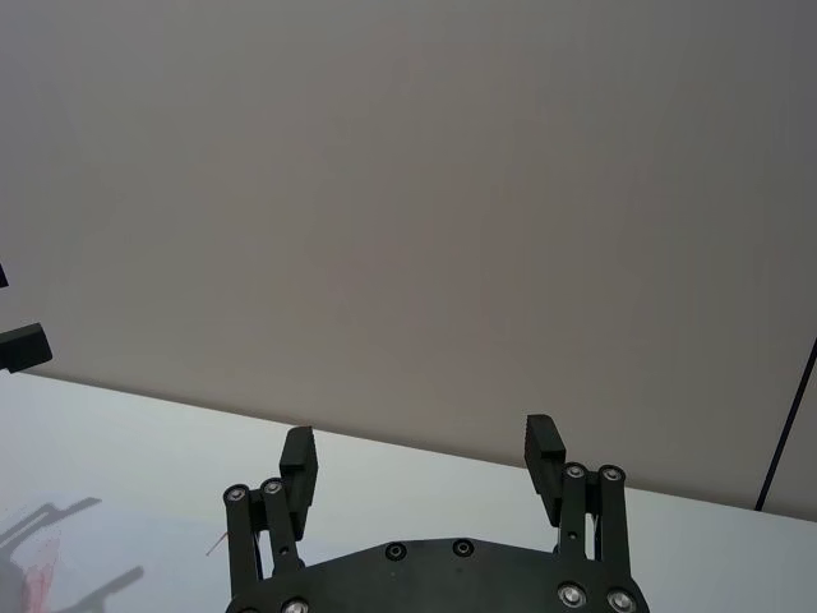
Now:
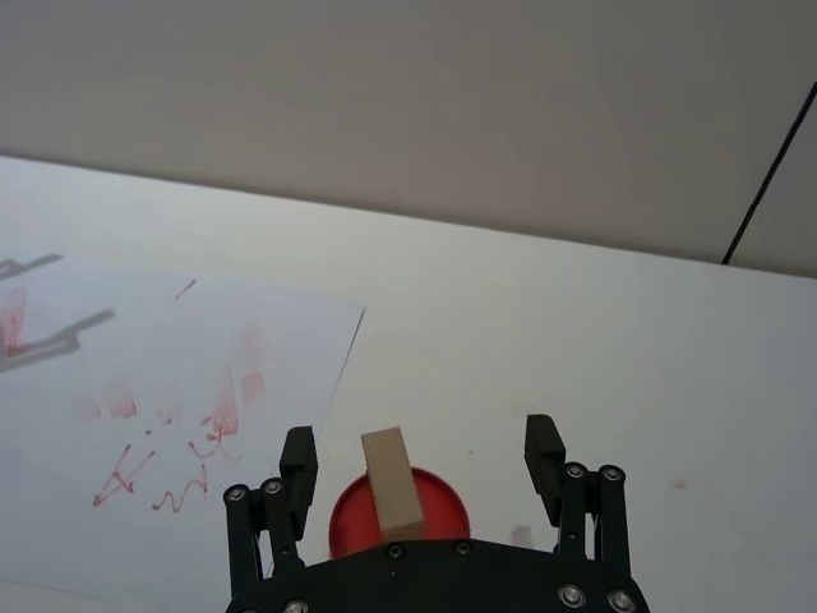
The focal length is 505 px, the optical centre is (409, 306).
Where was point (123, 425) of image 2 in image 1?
out of view
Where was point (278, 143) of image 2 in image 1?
[310, 382]
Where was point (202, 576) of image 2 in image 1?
out of view
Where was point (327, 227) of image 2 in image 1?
[352, 470]
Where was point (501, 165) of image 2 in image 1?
[522, 414]
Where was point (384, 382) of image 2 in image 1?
out of view
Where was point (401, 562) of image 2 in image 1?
on the gripper
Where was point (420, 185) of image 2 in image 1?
[444, 428]
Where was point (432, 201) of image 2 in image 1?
[455, 442]
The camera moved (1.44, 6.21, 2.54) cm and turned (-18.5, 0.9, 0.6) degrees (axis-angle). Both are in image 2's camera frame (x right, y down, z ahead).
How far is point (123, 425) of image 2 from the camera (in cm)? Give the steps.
Match in image 1: out of view, so can't triangulate
Depth by eye ≈ 28.2 cm
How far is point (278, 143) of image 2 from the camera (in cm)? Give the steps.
Match in image 1: (310, 382)
Lens distortion: small
Without the rotation = (310, 382) rotated by (18.5, -0.9, -0.6) degrees = (301, 219)
Shift in y = 219 - 143 = 76 px
Pixels from centre = 219 - 306 = -87 px
Depth = (focal length * move down - pixels from centre * move ahead) / shift = (505 * 6.21 - (-87) * 2.54) / 76 = (3136.05 - (-220.98)) / 76 = 3357.03 / 76 = 44.2 cm
